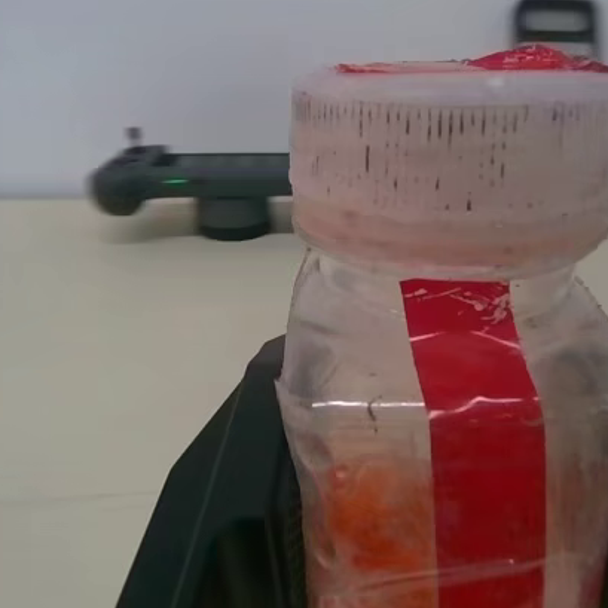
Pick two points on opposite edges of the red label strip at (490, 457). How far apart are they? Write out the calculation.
Real size ≈ 1.1 cm
Edges: (433, 464), (544, 451)
Size in the image = √((544 − 433)² + (464 − 451)²) = 112 px
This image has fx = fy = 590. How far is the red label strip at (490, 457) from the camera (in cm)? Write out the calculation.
Depth = focal length × real size / size in the image = 590 × 1.1 / 112 = 5.8 cm
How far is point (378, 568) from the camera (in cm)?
6.4
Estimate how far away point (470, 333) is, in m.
0.06
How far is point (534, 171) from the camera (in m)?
0.06
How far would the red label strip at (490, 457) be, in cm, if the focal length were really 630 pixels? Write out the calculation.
Depth = focal length × real size / size in the image = 630 × 1.1 / 112 = 6.2 cm
